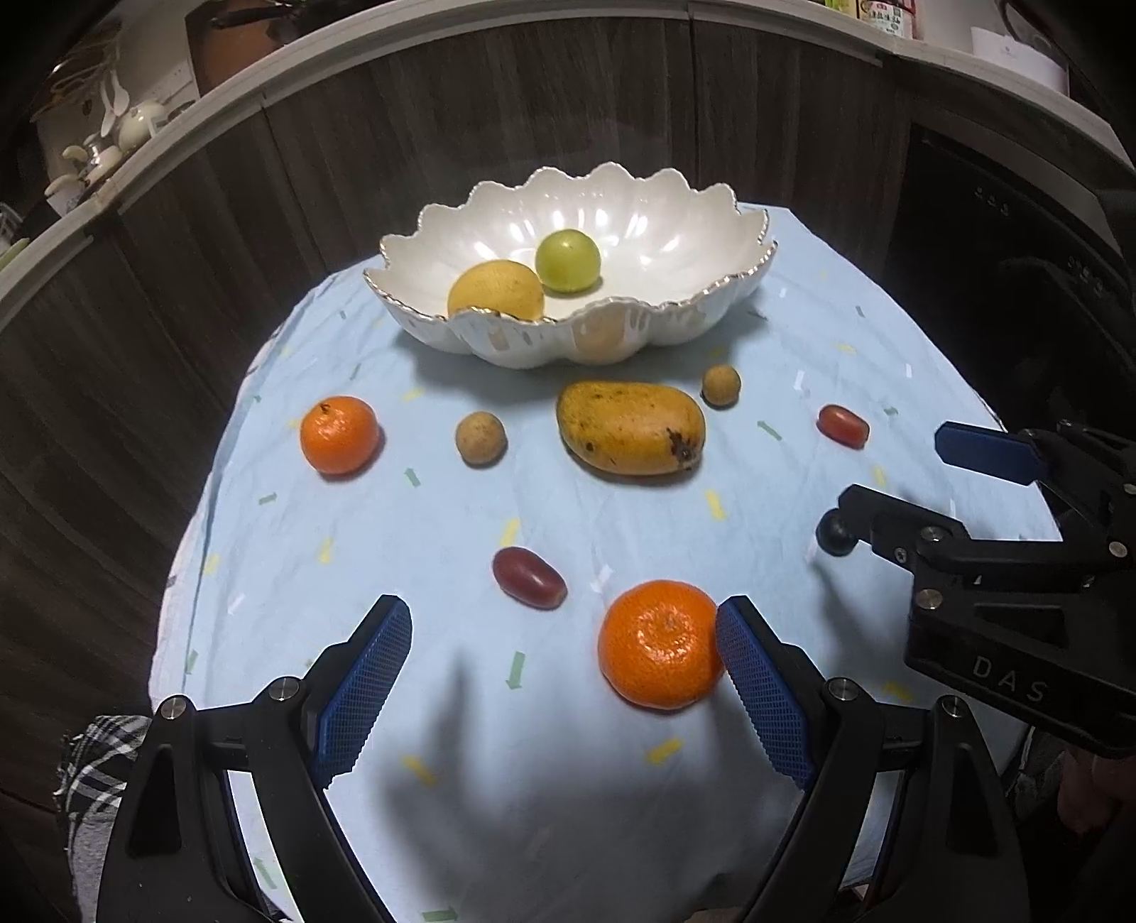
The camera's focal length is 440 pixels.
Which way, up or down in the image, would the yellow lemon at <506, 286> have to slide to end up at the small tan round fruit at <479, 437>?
down
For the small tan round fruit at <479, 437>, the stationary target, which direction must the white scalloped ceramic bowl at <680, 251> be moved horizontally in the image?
left
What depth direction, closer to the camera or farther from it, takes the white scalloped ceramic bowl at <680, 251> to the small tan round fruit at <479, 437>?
closer
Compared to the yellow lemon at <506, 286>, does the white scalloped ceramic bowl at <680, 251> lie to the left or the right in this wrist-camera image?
right
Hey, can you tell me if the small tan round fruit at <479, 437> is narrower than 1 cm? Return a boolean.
false
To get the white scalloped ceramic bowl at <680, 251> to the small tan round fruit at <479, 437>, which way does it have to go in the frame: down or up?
down
